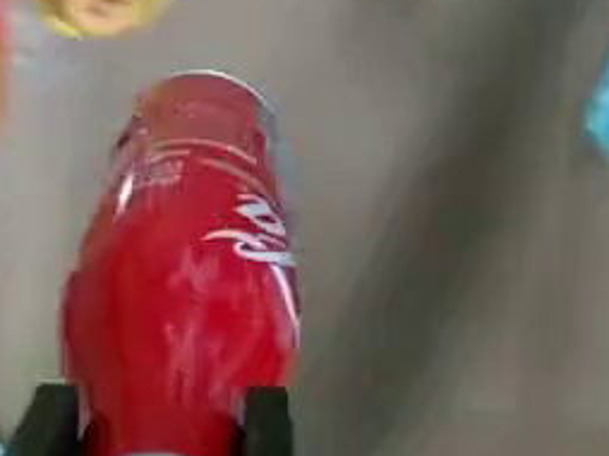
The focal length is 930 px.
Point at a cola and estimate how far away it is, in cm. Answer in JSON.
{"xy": [181, 289], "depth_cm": 16.2}
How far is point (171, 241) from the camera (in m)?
0.17
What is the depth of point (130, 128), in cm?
23.6
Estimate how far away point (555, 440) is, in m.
0.84
